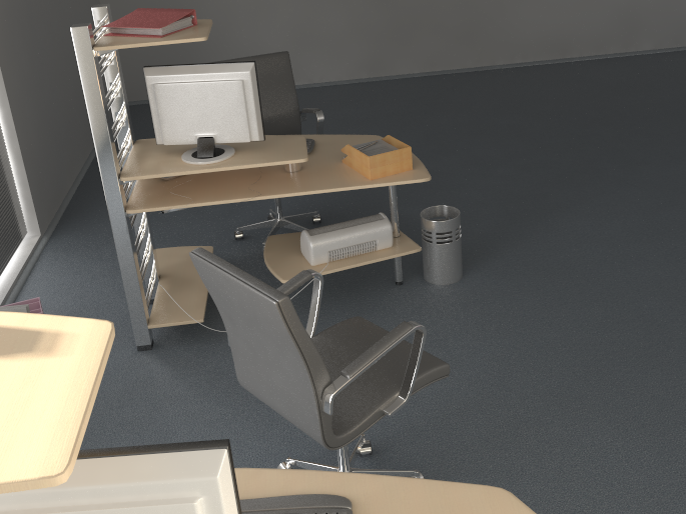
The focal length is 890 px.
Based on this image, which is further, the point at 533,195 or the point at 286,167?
the point at 533,195

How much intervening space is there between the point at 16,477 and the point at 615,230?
4.37 metres

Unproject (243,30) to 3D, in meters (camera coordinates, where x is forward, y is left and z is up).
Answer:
(8.20, 0.92, 2.11)

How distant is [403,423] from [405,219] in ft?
6.69

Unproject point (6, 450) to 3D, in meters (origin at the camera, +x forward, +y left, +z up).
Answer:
(1.25, 0.46, -0.26)

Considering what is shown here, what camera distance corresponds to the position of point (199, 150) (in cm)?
408

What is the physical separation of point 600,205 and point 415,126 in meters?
2.11

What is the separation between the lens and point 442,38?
27.4 feet

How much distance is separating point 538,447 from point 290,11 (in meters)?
5.74

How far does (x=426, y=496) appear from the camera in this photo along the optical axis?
2.18 metres

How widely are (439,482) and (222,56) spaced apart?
21.9 feet

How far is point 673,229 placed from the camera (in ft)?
16.4

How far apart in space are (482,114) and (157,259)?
11.5ft

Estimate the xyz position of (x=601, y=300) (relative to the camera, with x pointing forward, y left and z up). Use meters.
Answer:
(4.37, -1.28, -0.22)

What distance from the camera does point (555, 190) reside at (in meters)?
5.67

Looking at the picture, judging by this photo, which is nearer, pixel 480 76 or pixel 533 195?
pixel 533 195

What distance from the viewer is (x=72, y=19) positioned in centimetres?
694

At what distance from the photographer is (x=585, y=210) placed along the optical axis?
5.35 metres

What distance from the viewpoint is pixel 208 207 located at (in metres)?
5.92

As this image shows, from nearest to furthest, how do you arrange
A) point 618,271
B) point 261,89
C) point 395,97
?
point 618,271, point 261,89, point 395,97

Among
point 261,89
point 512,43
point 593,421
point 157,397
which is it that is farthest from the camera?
point 512,43

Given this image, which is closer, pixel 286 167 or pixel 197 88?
pixel 197 88

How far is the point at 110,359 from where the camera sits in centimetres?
430
